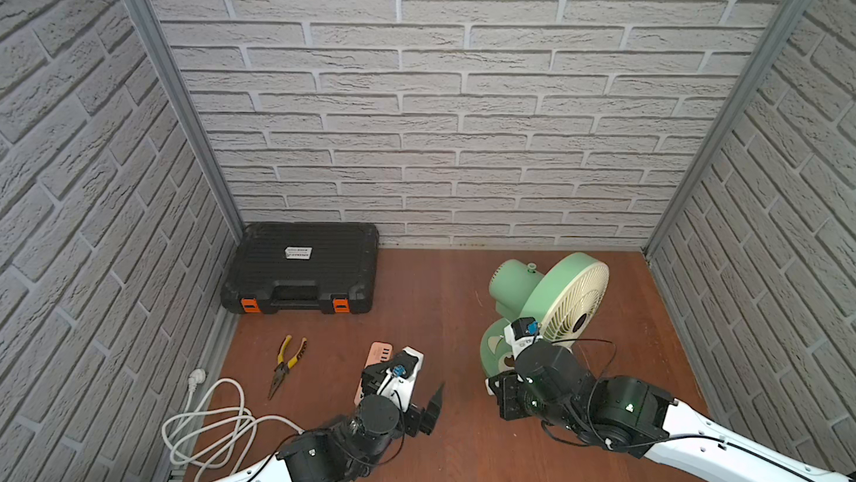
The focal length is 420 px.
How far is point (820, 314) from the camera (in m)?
0.725
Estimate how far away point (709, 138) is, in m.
0.978
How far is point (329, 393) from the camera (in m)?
0.957
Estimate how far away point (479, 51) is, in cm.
85.4
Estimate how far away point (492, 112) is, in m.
0.959
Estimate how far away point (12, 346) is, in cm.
55.5
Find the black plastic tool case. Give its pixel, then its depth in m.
(302, 265), 1.095 m
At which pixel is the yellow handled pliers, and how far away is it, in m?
(282, 367), 0.975 m
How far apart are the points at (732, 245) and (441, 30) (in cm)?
77.2
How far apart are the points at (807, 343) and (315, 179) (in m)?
1.090
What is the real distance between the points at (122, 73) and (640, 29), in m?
0.960
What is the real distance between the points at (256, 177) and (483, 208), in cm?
60.0
